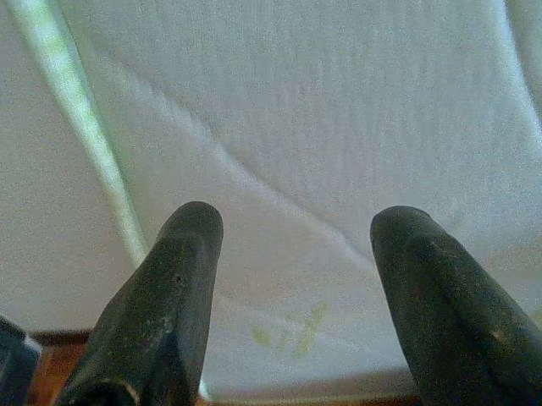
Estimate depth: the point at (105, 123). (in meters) Estimated at 0.184 m.
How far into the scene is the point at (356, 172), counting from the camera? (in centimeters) I'd estimate 19.0 cm.
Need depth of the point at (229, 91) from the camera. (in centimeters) That's 16.2 cm.
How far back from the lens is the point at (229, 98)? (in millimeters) Approximately 164 mm.
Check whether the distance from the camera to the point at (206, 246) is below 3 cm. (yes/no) no
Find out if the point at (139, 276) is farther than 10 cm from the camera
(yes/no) no
